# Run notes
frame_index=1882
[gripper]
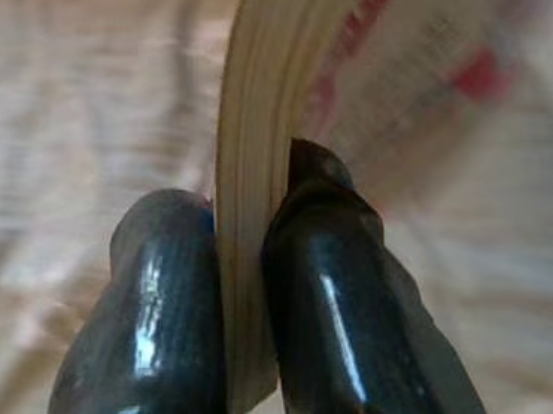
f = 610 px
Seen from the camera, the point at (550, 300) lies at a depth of 0.334 meters.
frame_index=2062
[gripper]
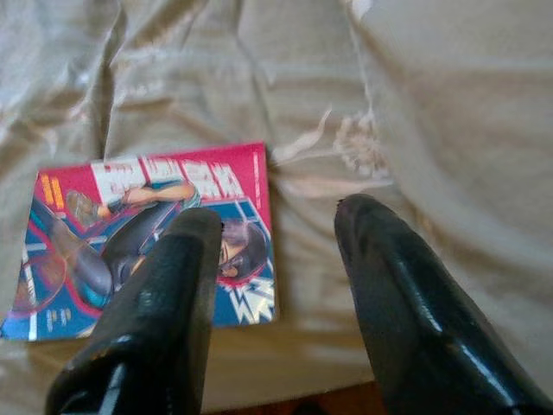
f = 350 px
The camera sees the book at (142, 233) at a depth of 0.284 meters.
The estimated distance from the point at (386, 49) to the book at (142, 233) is 0.233 meters.
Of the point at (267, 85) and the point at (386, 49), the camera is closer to the point at (386, 49).
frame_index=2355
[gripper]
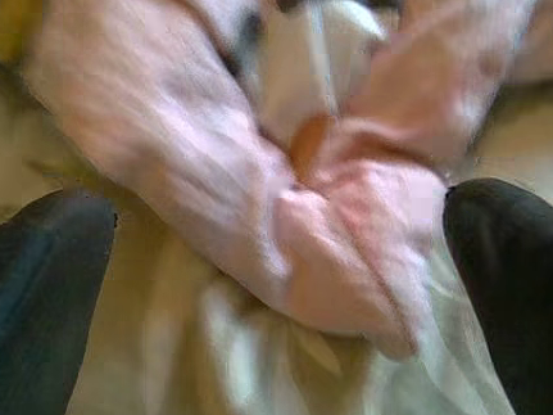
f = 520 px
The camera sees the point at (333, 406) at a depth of 0.148 meters.
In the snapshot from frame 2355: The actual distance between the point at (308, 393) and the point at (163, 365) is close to 0.042 meters.
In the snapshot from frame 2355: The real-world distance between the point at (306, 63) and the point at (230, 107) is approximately 0.026 meters.
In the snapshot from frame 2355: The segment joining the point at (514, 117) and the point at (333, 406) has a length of 0.122 meters.
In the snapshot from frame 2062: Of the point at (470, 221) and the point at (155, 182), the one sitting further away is the point at (155, 182).
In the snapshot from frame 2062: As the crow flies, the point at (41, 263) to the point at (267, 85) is 0.247 meters.
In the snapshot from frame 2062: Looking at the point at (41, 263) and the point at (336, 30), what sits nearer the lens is the point at (41, 263).
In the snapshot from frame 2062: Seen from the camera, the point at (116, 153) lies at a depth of 0.319 meters.
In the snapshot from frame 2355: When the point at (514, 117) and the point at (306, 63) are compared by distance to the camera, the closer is the point at (306, 63).
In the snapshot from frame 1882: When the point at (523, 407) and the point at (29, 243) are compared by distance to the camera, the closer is the point at (523, 407).
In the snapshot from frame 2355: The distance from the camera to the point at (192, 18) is 0.132 meters.
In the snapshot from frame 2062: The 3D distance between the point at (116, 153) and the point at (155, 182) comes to 0.055 meters.
